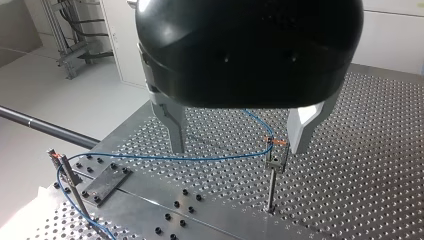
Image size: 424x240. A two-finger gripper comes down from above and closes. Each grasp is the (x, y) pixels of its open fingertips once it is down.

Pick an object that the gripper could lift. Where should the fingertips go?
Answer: [[263, 145], [291, 164]]

